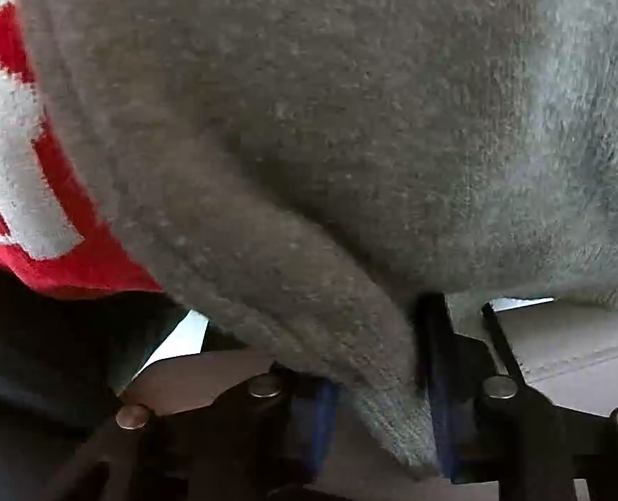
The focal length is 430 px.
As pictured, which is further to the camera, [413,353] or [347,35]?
[413,353]

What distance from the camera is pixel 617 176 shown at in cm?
8.5

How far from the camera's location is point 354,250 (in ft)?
0.308

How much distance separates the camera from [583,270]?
106mm

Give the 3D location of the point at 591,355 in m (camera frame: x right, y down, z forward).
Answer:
(0.097, 0.041, 0.128)

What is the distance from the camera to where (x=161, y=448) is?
0.242 feet

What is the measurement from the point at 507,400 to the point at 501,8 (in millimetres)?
74

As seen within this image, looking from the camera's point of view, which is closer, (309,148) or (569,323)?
(309,148)

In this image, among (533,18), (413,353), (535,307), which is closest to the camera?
(533,18)

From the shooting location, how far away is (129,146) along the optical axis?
7.5 cm

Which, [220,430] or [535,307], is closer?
[220,430]

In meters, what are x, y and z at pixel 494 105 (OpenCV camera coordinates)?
(0.036, -0.028, 0.076)

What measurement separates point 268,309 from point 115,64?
0.055 meters

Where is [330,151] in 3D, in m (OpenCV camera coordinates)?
(0.004, -0.019, 0.082)

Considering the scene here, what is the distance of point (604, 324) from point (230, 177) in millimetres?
132

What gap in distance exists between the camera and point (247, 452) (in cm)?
6.9

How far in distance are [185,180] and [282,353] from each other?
0.038 metres

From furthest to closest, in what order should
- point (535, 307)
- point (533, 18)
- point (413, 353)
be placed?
point (535, 307) → point (413, 353) → point (533, 18)

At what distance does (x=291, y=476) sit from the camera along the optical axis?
7.3cm

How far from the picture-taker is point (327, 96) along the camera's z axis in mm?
76

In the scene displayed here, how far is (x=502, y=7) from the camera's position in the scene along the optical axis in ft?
0.213

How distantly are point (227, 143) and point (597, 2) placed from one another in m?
0.081
